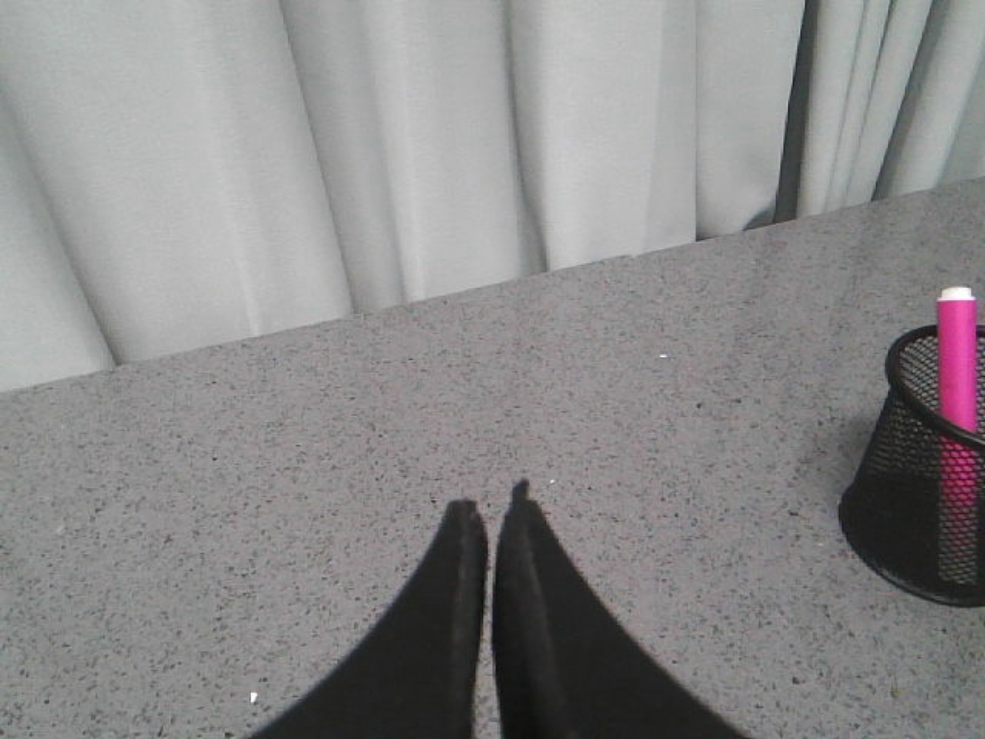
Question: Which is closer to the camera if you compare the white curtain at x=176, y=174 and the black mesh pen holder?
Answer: The black mesh pen holder

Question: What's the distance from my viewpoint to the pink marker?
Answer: 33.5 cm

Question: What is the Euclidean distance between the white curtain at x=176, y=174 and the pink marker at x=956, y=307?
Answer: 42.1 cm

